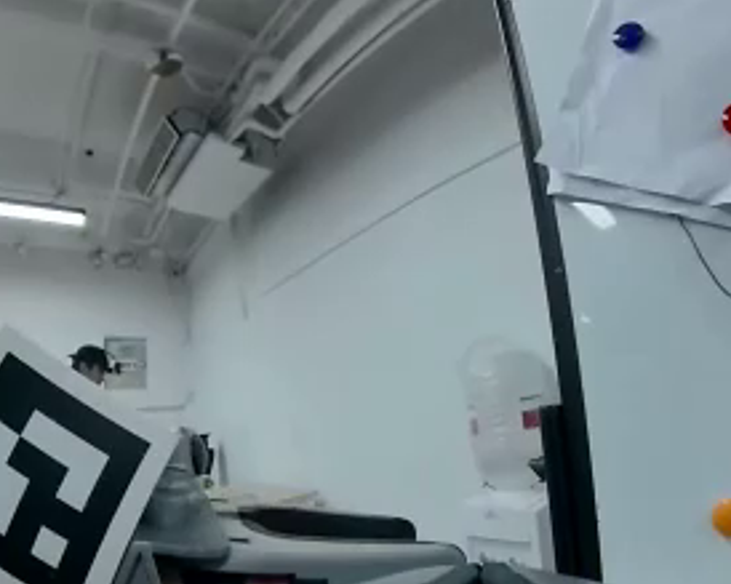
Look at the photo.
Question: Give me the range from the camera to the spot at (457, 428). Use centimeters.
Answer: 156 centimeters or so.

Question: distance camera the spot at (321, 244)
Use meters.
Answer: Around 2.65 meters.

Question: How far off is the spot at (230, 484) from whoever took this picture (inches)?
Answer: It's 137 inches away.

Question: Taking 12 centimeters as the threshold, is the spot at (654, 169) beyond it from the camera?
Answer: Yes.

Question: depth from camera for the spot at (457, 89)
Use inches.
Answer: It's roughly 76 inches from the lens.

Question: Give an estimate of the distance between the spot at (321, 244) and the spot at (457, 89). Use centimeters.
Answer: I get 123 centimeters.

